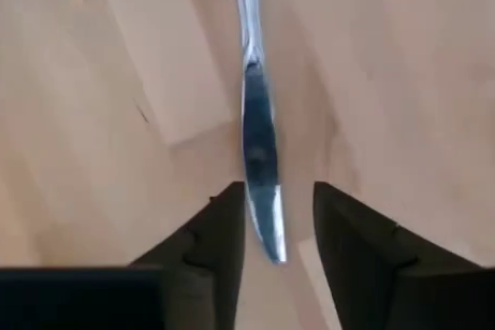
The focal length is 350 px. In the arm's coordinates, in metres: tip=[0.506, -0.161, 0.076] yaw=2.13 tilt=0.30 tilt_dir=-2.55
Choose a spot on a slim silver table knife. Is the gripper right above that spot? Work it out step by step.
Slim silver table knife: pixel (259, 146)
Going straight down, the gripper lands at: (271, 173)
Offset right in the picture ≈ -0.006 m
Offset up in the picture ≈ 0.013 m
Picture right, in the arm's axes = (cos(yaw), sin(yaw)) = (cos(2.13), sin(2.13)) = (-0.531, 0.848)
Picture up, in the arm's axes = (-sin(yaw), cos(yaw)) = (-0.848, -0.531)
Move = offset right * picture right + offset up * picture up = -0.006 * (-0.531, 0.848) + 0.013 * (-0.848, -0.531) = (-0.008, -0.012) m
Goal = tip + move = (0.506, -0.161) + (-0.008, -0.012) = (0.498, -0.173) m
Distance to move = sqrt((-0.008)^2 + (-0.012)^2) = 0.014 m
Lined up (within 0.02 m)? 0.014 < 0.02, so yes
